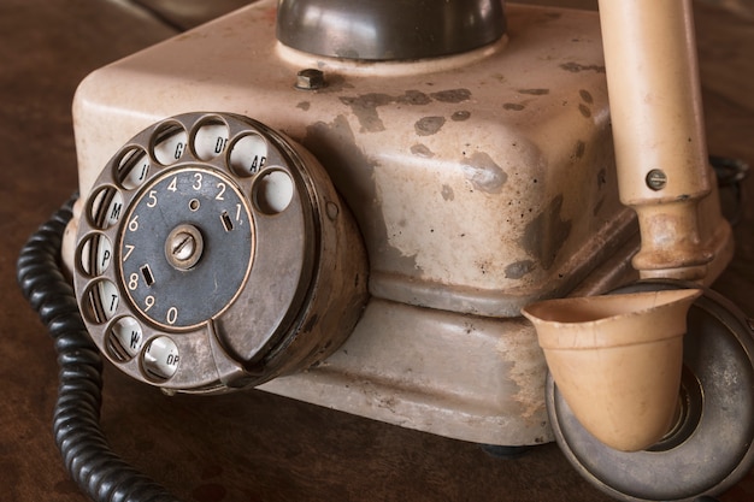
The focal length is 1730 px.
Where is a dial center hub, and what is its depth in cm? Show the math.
Location: (183, 247)
Endpoints: (178, 269), (189, 225)
Size in pixels = sqrt((189 - 178)^2 + (269 - 225)^2) = 45 px
True size: about 1.3 cm
Depth = focal length * true size / size in pixels = 1730 * 1.3 / 45 = 50.0 cm
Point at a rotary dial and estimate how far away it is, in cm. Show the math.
Location: (216, 255)
Endpoints: (78, 226), (363, 287)
Size in pixels = sqrt((363 - 78)^2 + (287 - 226)^2) = 291 px
True size: about 8.5 cm
Depth = focal length * true size / size in pixels = 1730 * 8.5 / 291 = 50.5 cm
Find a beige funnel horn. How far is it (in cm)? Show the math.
Location: (617, 360)
Endpoints: (587, 297), (655, 442)
Size in pixels = sqrt((655 - 587)^2 + (442 - 297)^2) = 160 px
True size: about 4.2 cm
Depth = focal length * true size / size in pixels = 1730 * 4.2 / 160 = 45.4 cm
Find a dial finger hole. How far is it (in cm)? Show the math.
Location: (248, 154)
Endpoints: (237, 175), (258, 135)
Size in pixels = sqrt((258 - 237)^2 + (175 - 135)^2) = 45 px
True size: about 1.3 cm
Depth = focal length * true size / size in pixels = 1730 * 1.3 / 45 = 50.0 cm
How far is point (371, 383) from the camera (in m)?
0.54
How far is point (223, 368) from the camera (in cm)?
48.9
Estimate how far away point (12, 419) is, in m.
0.56
